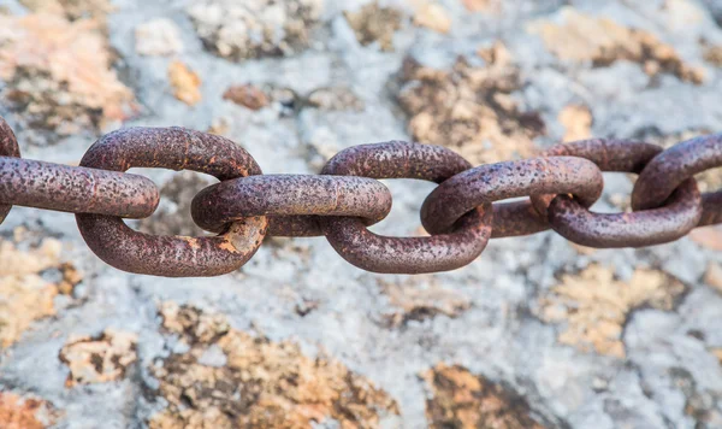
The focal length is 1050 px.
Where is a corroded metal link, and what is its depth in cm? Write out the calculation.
Pixel: (290, 201)
Endpoints: (191, 206), (389, 199)
Size in pixels = √((389 − 191)² + (206 − 199)²) = 198 px
Actual size ≈ 6.9 cm
Distance from the camera = focal length × actual size ÷ size in pixels = 1050 × 6.9 ÷ 198 = 36.6 cm
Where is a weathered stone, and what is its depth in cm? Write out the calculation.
Pixel: (471, 107)
Endpoints: (401, 80), (543, 133)
Size in pixels = √((543 − 401)² + (133 − 80)²) = 152 px
Actual size ≈ 8.1 cm
Distance from the camera = focal length × actual size ÷ size in pixels = 1050 × 8.1 ÷ 152 = 56.0 cm
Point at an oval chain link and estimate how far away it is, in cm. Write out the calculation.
Pixel: (170, 248)
Endpoints: (98, 142), (244, 263)
Size in pixels = √((244 − 98)² + (263 − 142)²) = 190 px
Actual size ≈ 6.6 cm
Distance from the camera = focal length × actual size ÷ size in pixels = 1050 × 6.6 ÷ 190 = 36.5 cm
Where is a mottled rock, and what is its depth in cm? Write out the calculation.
Pixel: (611, 45)
Endpoints: (531, 24), (702, 70)
Size in pixels = √((702 − 531)² + (70 − 24)²) = 177 px
Actual size ≈ 10.4 cm
Distance from the camera = focal length × actual size ÷ size in pixels = 1050 × 10.4 ÷ 177 = 61.7 cm
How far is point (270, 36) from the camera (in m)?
0.552
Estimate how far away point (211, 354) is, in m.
0.450
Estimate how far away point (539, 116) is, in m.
0.575
